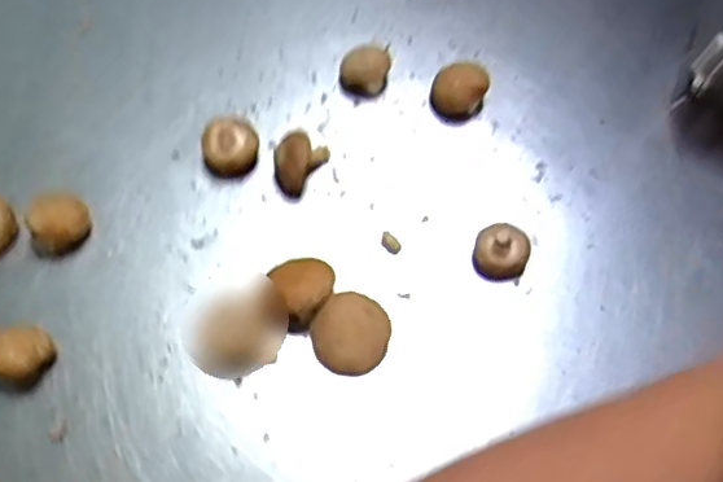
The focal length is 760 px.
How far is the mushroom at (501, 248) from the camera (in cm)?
55.0
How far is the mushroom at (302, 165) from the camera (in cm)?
57.6
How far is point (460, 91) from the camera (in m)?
0.598
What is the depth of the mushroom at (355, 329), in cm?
51.4
